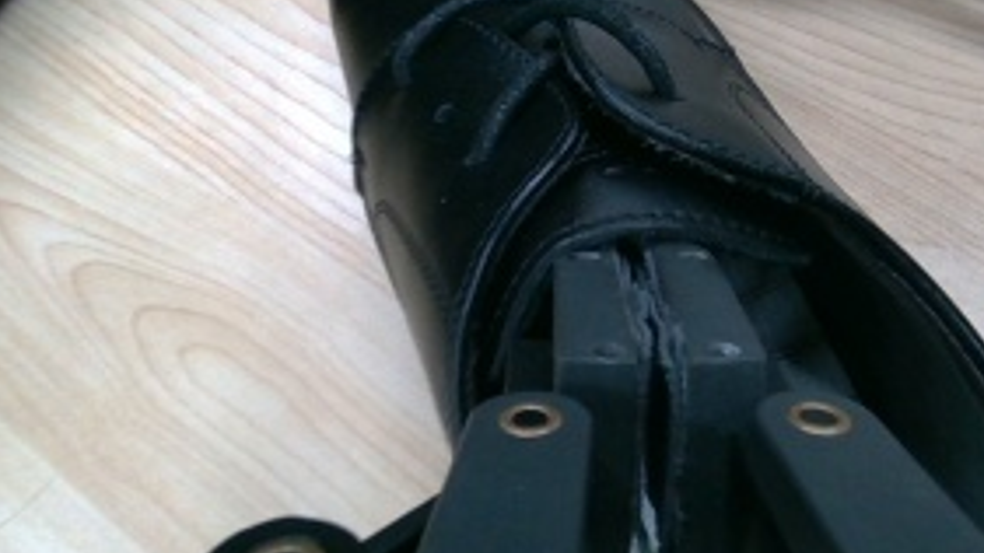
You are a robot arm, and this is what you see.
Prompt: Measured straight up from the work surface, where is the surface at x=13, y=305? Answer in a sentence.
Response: Relative to the work surface, the height of the surface at x=13, y=305 is 0.0 cm.

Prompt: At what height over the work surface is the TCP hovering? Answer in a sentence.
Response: The fingertips are 8.6 cm off the work surface.

